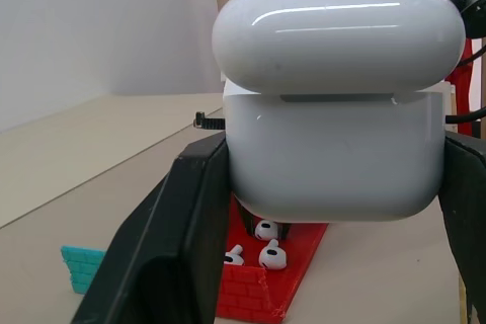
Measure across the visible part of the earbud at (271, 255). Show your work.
True size ≈ 1.7 cm
Endpoints: (264, 248), (283, 267)
Size in pixels = √((283 - 264)² + (267 - 248)²) = 27 px
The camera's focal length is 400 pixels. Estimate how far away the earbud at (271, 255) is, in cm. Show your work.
Depth = focal length × true size / size in pixels = 400 × 1.7 / 27 = 25.2 cm
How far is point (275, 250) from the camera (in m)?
0.247
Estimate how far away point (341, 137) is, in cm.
8.6
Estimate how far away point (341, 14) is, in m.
0.074
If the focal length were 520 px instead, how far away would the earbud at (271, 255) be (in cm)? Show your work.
Depth = focal length × true size / size in pixels = 520 × 1.7 / 27 = 32.7 cm
